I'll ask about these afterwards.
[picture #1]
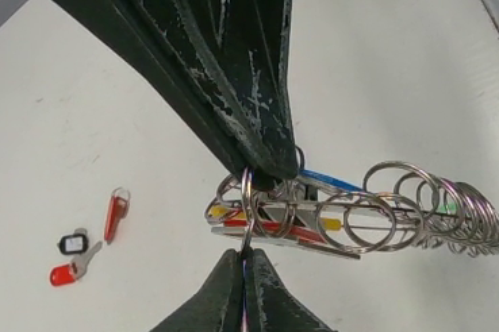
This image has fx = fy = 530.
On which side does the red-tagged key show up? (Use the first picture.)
left
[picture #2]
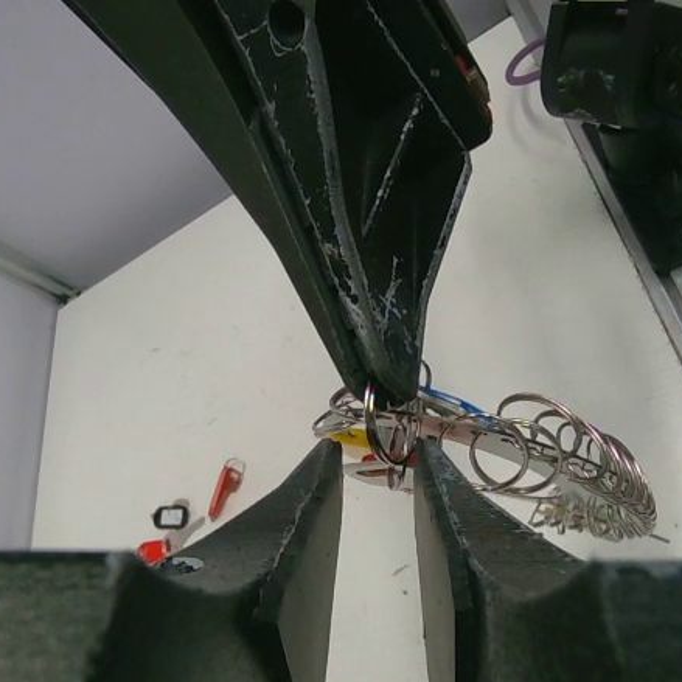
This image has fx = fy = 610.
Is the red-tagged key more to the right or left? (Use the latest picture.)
left
